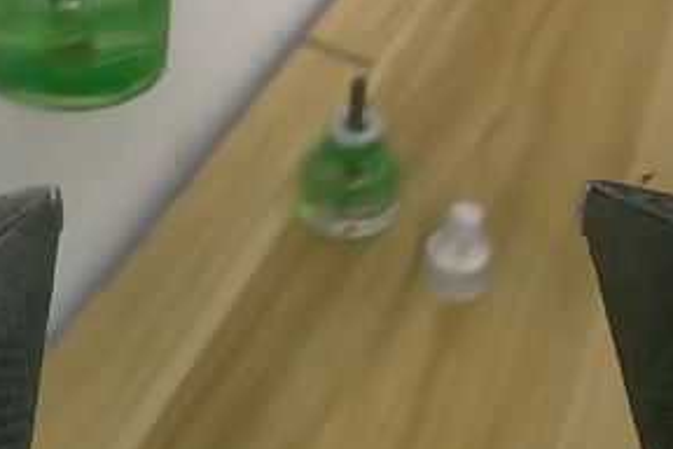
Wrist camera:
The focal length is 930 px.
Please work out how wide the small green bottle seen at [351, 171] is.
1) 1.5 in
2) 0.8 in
1
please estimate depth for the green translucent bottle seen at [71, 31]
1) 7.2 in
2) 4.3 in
1
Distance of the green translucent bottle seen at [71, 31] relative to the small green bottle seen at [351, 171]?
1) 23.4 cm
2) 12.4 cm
1
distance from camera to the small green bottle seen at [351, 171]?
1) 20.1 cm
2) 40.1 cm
2
